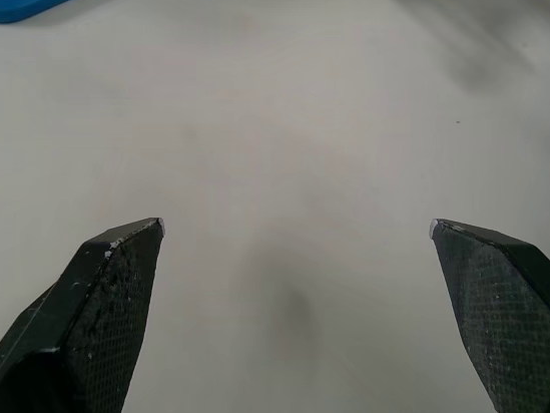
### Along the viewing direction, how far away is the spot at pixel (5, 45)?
5.2 inches.

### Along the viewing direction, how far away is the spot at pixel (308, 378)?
4.4 inches.

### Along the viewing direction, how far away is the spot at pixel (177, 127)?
5.4 inches.

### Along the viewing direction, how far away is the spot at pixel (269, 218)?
5.3 inches.

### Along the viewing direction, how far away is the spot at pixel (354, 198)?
5.9 inches.

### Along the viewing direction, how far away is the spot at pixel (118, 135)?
5.1 inches.

